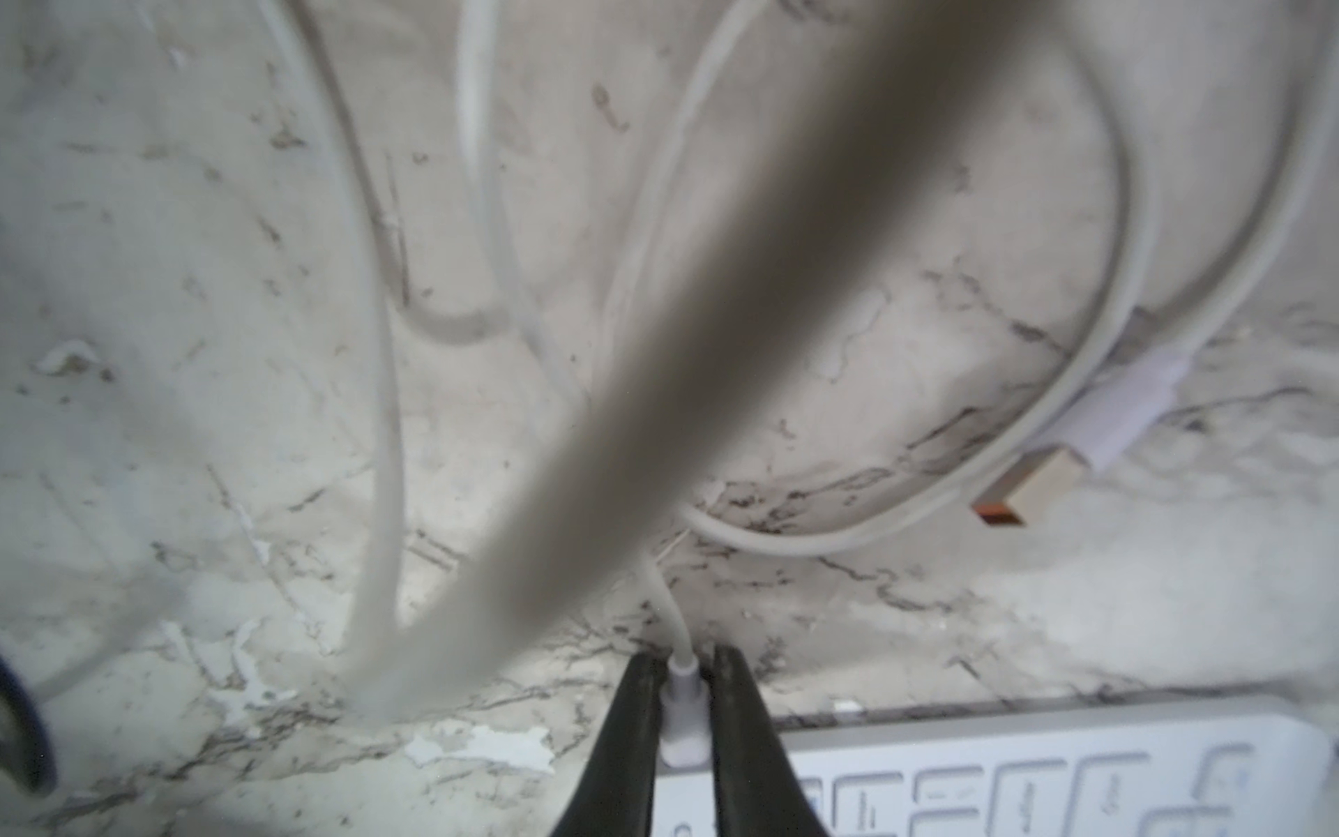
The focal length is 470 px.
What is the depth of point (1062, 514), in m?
0.087
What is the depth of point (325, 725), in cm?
10.3
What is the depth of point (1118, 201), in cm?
7.1
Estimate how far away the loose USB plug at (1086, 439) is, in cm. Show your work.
True span ≈ 1.2 cm
Edges: (1062, 414), (1110, 464)
Span in the image = sqrt((1110 - 1062)^2 + (464 - 414)^2) = 69 px
Distance = focal length * true span / span in the image = 470 * 1.2 / 69 = 8.2 cm
